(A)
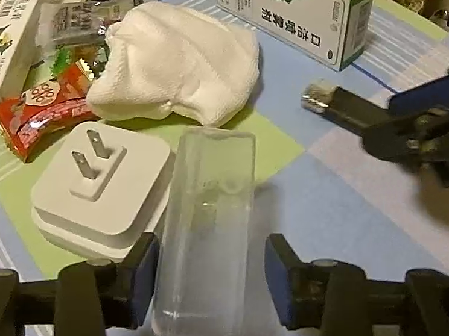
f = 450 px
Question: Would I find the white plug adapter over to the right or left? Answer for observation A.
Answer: left

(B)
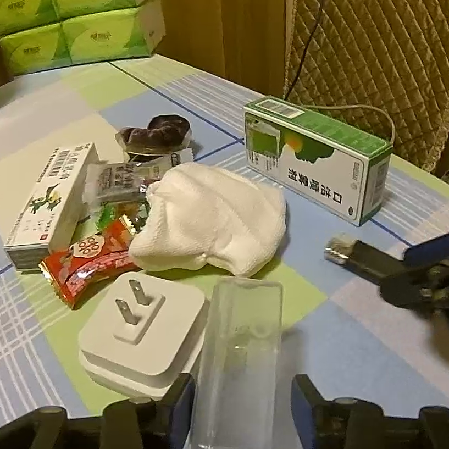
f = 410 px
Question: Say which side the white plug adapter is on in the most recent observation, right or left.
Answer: left

